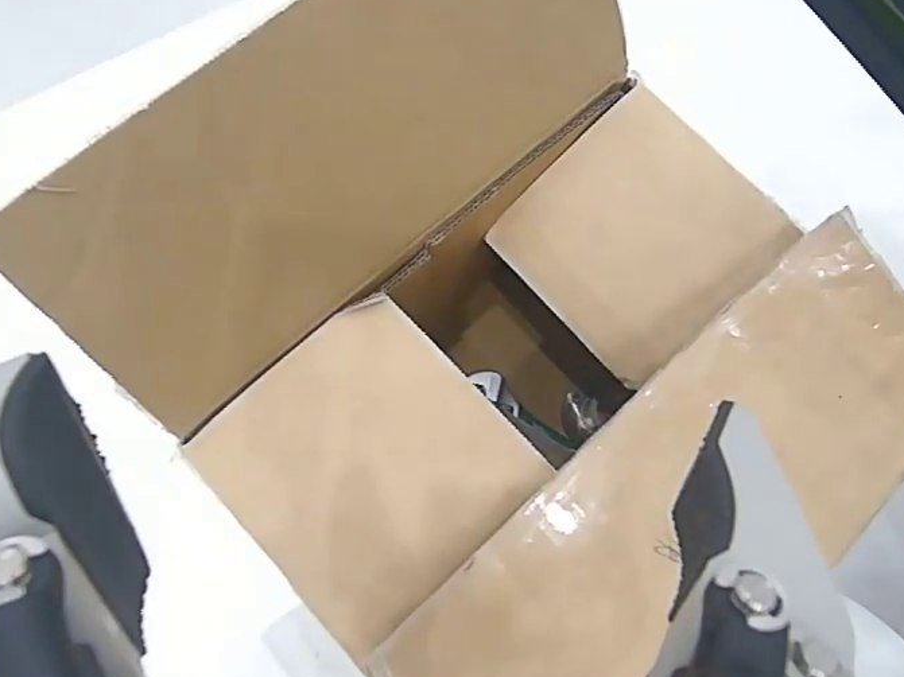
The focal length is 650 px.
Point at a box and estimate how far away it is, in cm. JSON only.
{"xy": [276, 255], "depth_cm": 28.3}
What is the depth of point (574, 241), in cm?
35.6
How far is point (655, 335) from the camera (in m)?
0.344
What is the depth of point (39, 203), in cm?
22.1
